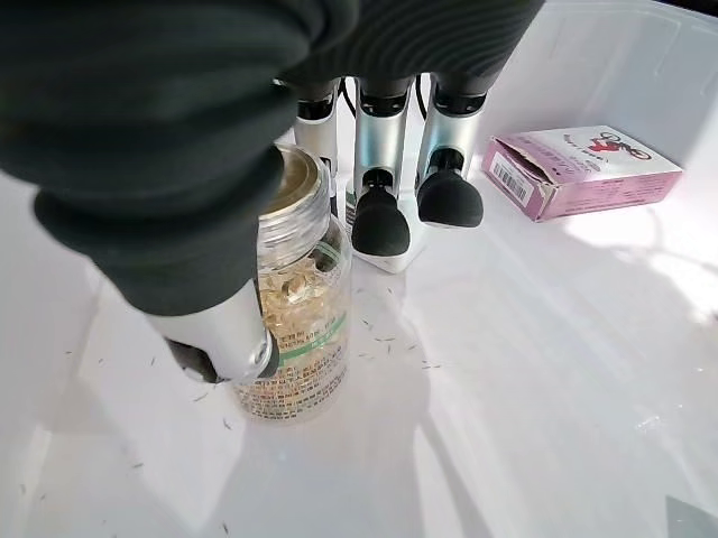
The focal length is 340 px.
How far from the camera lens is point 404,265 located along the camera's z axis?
0.652ft

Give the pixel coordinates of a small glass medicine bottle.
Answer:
(294, 325)

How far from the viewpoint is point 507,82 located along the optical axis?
0.796 ft

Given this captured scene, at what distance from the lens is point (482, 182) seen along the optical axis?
261 mm

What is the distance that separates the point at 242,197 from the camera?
0.167 feet

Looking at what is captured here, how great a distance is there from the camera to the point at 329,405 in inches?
5.78

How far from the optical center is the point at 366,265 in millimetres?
203
